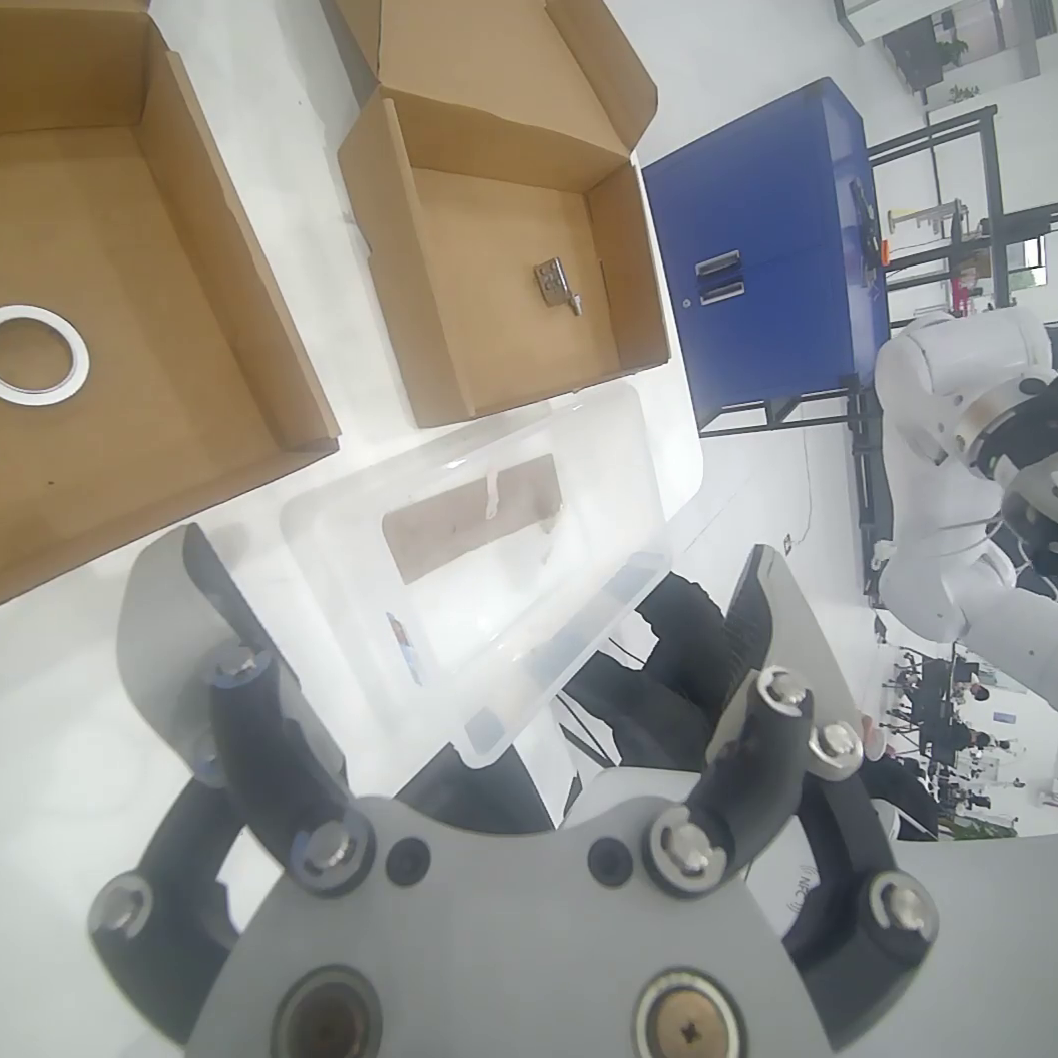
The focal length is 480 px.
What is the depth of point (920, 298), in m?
3.94
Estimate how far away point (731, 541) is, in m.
2.62
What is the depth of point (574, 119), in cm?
43.7
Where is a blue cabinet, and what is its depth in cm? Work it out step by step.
Position in the image: (766, 241)
Edges: (744, 115), (806, 396)
Apparent span = √((806 - 744)² + (396 - 115)²) = 288 px
Actual span ≈ 64.3 cm
Distance from the camera = focal length · actual span / apparent span = 480 · 64.3 / 288 = 107.2 cm
